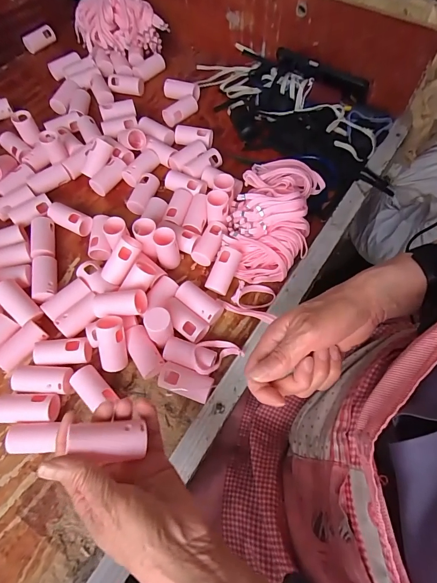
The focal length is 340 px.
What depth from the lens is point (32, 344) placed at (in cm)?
42.6

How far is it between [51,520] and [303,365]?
312 millimetres

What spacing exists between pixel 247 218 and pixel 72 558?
0.437 metres

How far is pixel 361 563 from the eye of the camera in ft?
0.905

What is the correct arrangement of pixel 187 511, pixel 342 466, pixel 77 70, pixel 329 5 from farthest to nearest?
1. pixel 77 70
2. pixel 329 5
3. pixel 342 466
4. pixel 187 511

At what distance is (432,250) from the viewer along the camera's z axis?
12.15 inches

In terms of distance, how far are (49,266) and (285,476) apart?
410 mm

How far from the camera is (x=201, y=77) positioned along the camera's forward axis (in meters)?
0.699

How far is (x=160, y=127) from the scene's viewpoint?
588mm

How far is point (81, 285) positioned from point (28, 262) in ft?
0.314

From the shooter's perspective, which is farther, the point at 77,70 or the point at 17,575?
the point at 77,70

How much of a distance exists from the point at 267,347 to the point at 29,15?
0.876m

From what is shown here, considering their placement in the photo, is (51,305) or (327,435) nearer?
(327,435)

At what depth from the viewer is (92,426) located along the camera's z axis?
0.279 m

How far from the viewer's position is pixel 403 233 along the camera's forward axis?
87.1cm

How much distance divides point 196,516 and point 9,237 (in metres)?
0.446

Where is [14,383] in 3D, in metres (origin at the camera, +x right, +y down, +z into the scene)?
(-0.237, 0.106, 0.398)

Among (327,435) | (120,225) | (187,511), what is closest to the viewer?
(187,511)

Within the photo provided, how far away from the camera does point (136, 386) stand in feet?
1.387

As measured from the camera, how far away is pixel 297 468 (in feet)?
1.287

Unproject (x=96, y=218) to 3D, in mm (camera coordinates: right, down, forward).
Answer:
(-181, -108, 507)

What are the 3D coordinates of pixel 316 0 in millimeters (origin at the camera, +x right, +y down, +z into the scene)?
(154, -457, 537)

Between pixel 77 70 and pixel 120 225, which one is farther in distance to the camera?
pixel 77 70
